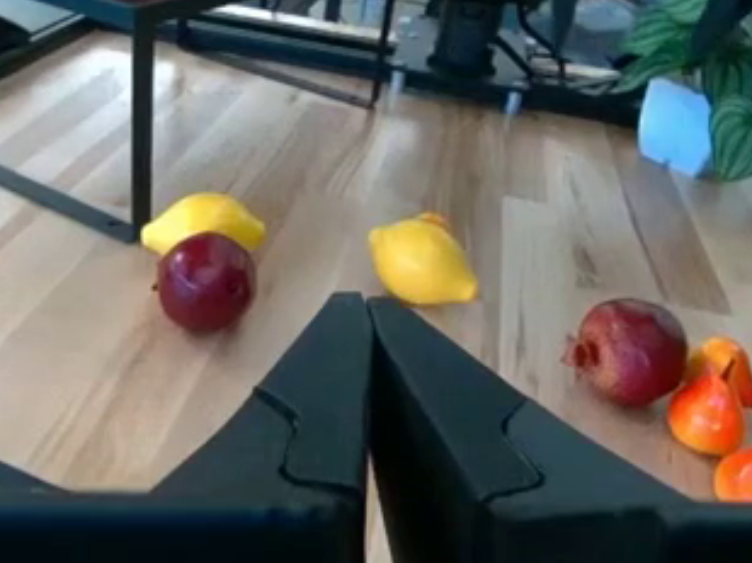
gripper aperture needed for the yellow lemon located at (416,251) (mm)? About 46 millimeters, judging by the image.
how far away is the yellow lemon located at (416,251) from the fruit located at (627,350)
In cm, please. roughly 11.3 centimeters
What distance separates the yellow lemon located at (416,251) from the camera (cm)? Close to 41.5 centimeters.
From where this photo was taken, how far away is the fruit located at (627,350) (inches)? The camera is 14.0 inches from the fruit located at (627,350).
